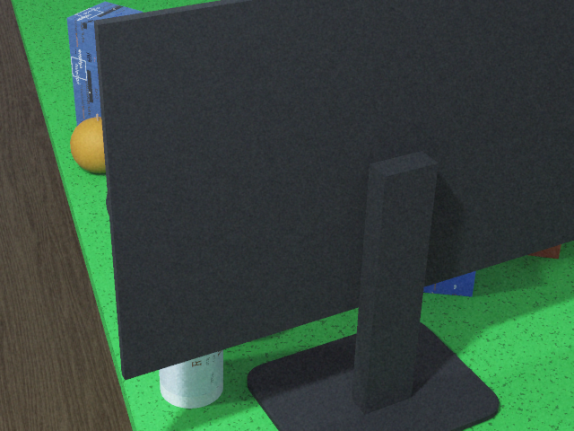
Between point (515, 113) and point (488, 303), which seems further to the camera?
point (488, 303)

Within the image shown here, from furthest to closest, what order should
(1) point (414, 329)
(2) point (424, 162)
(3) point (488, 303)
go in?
1. (3) point (488, 303)
2. (1) point (414, 329)
3. (2) point (424, 162)

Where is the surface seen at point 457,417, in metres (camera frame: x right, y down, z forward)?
(0.169, 0.199, 1.017)

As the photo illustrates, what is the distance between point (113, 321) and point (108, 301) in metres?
0.038

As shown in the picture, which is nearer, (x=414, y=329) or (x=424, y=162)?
(x=424, y=162)

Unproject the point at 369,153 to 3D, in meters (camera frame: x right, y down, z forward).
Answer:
(0.071, -0.053, 0.889)

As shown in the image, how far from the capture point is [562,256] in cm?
128.2

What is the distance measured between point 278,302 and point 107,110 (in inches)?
10.38

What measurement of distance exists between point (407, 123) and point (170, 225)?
0.227m

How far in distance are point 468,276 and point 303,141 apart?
0.415 meters

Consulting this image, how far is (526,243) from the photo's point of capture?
1.050 metres

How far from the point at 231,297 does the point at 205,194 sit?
112mm

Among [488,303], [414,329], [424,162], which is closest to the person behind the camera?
[424,162]

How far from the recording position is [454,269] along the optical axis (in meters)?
1.017

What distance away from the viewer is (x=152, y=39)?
2.419 feet

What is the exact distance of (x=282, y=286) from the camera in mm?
916

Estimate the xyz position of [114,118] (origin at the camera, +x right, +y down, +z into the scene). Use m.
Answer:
(-0.126, -0.070, 0.753)

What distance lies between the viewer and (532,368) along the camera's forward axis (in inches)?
43.22

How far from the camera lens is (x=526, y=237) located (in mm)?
1046

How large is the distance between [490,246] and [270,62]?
34.9 cm

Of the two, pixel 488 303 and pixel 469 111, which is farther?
pixel 488 303

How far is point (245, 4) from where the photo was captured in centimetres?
75.9

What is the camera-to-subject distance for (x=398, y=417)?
39.92 inches
